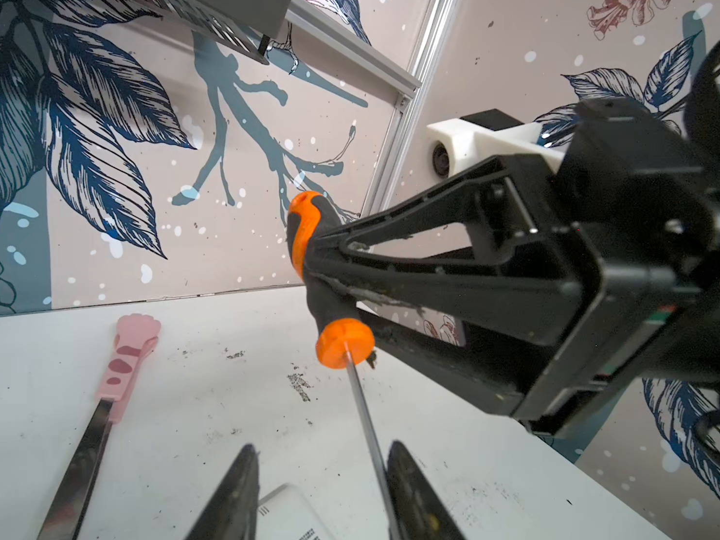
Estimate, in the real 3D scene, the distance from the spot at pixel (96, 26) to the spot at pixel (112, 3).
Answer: Approximately 2.9 centimeters.
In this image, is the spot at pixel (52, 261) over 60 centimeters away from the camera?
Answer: No.
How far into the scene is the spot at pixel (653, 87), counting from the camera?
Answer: Approximately 47.4 centimeters.
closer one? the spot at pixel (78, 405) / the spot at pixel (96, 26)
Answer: The spot at pixel (78, 405).
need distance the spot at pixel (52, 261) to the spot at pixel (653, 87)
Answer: Approximately 80.2 centimeters.
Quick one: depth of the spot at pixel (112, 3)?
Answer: Approximately 32.7 centimeters.
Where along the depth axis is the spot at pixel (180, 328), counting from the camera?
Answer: Approximately 41.9 centimeters.
